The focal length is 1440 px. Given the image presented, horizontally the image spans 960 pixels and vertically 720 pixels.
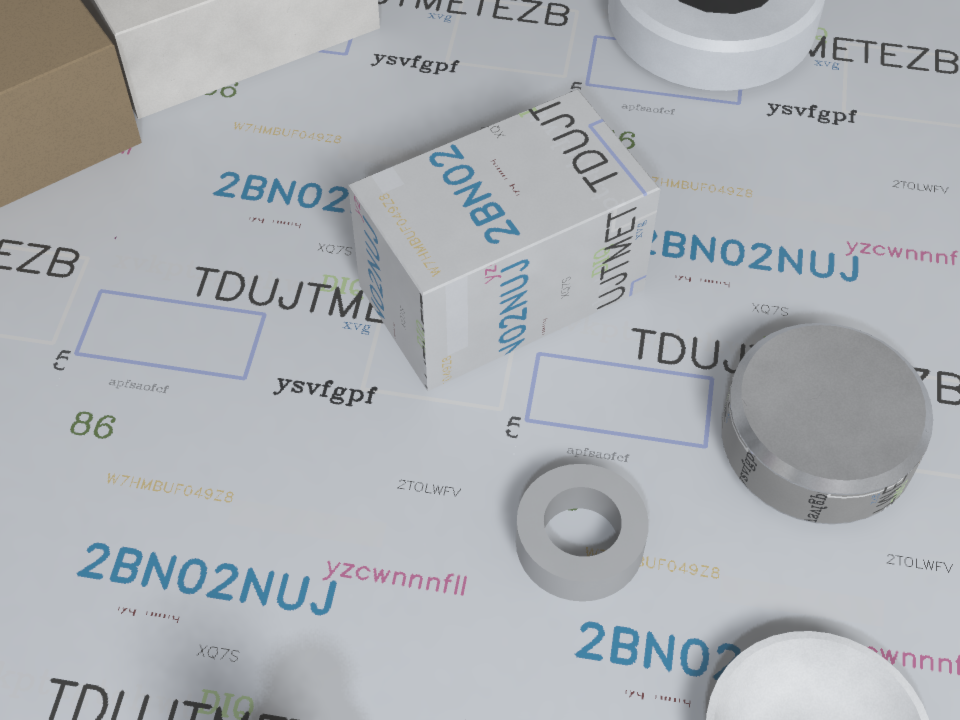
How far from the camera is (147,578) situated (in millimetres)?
596

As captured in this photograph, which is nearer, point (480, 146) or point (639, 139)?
point (480, 146)

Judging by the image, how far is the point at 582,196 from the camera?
2.015 feet

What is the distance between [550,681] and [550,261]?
0.176 meters

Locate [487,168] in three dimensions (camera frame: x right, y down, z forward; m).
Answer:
(0.003, -0.083, 0.623)

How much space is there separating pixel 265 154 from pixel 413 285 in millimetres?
173

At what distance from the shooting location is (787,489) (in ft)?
1.944

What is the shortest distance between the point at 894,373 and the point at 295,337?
26.7cm

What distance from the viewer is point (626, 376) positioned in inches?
25.67

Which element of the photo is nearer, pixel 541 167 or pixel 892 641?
pixel 892 641

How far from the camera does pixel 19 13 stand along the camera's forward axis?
68.4 cm

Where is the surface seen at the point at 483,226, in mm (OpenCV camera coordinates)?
(1, -56, 605)

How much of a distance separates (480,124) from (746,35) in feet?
0.463

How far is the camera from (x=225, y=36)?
0.725 metres

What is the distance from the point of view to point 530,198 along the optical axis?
0.613 metres

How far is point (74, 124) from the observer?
69.4cm

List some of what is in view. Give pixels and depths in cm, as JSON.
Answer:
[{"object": "box", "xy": [503, 236], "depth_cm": 60.2}]
